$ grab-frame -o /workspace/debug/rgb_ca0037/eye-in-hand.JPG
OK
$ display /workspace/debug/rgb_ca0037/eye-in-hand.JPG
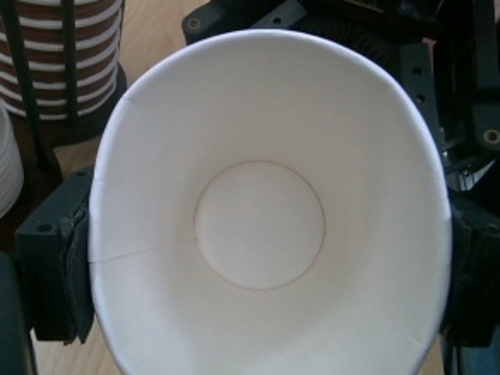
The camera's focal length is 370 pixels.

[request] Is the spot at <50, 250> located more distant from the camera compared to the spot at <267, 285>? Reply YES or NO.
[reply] NO
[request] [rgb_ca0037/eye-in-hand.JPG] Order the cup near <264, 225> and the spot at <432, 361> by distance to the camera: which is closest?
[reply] cup near <264, 225>
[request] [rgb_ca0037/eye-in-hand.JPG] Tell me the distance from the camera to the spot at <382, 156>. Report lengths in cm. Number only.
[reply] 7.7
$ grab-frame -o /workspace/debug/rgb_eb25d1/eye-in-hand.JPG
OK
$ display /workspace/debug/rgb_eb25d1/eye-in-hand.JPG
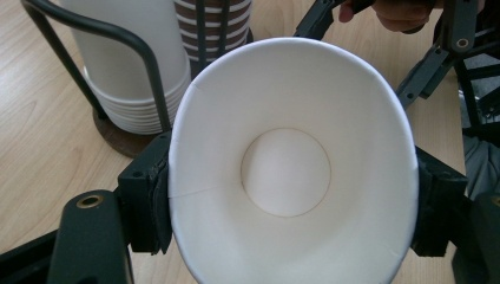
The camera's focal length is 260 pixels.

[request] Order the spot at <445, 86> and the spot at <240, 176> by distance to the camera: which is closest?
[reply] spot at <240, 176>
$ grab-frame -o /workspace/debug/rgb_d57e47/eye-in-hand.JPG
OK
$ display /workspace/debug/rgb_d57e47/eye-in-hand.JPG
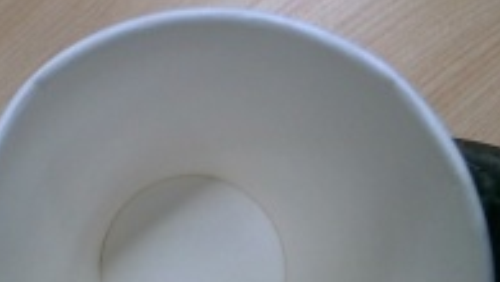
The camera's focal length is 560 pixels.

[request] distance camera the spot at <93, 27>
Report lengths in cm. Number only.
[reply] 17.7
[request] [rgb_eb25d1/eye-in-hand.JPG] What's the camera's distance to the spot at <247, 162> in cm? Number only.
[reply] 12.2
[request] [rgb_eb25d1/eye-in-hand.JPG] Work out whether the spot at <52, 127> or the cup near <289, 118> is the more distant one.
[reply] spot at <52, 127>
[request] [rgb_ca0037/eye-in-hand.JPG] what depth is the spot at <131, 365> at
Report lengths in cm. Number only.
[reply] 6.6
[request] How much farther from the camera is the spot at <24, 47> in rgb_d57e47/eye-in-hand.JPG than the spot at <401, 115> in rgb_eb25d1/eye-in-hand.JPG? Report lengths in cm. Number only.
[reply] 10.3
